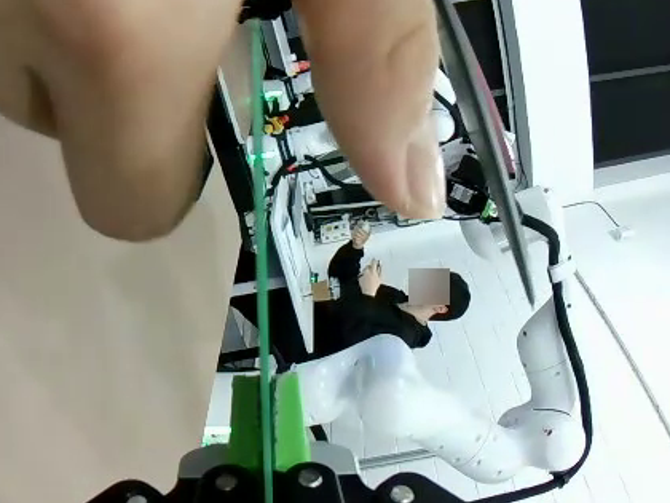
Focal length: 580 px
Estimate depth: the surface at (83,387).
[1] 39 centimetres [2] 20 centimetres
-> 1
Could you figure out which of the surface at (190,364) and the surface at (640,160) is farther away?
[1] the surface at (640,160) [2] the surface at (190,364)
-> 1
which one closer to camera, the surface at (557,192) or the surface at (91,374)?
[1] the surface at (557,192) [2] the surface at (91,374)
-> 2
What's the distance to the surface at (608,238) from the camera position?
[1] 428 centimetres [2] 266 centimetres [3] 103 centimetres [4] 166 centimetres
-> 1
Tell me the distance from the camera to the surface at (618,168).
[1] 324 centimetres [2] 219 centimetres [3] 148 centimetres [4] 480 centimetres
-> 4
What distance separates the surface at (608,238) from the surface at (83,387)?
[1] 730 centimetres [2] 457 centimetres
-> 2
